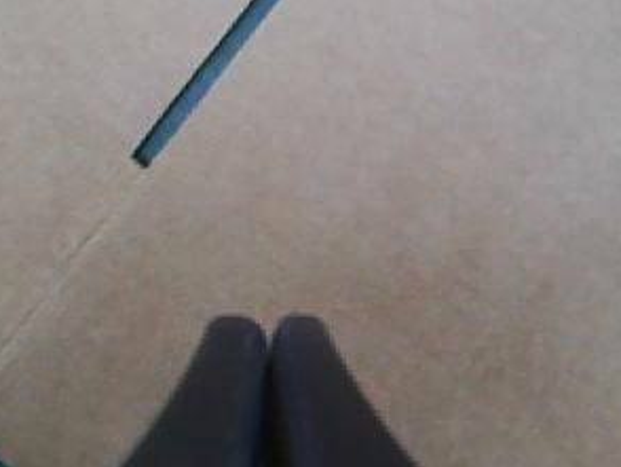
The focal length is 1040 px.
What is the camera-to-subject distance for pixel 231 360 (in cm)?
10.7

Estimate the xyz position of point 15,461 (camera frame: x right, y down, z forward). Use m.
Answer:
(-0.054, 0.042, 0.195)

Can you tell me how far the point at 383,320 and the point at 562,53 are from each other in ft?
0.18

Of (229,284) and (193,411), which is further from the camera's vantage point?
(229,284)

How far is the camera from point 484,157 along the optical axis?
178 mm

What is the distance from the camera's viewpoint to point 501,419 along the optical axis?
18.8 centimetres

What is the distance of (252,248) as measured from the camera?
0.18m

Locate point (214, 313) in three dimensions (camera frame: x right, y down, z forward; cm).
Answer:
(-1.7, 1.4, 18.7)

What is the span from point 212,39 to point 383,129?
1.31 inches

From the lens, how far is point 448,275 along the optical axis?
0.18 meters

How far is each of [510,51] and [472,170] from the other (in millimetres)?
21

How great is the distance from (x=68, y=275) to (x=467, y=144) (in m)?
0.07

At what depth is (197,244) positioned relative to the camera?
0.605 ft

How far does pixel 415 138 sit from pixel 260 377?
0.08 meters

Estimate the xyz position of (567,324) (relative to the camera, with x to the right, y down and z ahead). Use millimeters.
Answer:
(44, 15, 184)

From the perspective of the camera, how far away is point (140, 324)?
7.42 inches

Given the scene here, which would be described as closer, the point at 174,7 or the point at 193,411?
the point at 193,411

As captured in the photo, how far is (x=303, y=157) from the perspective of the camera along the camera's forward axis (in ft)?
0.59

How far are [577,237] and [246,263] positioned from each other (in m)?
0.06

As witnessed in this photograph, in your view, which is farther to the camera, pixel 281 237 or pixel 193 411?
pixel 281 237

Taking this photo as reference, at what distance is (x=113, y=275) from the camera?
0.612 ft
